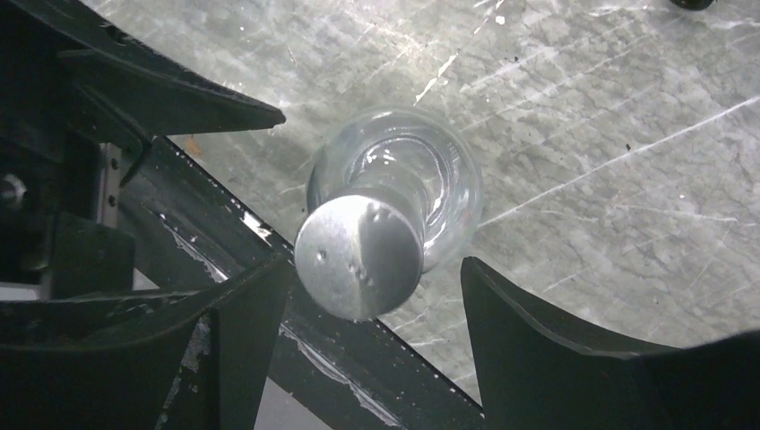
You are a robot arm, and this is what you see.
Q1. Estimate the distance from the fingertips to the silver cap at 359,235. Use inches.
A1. 2.1 inches

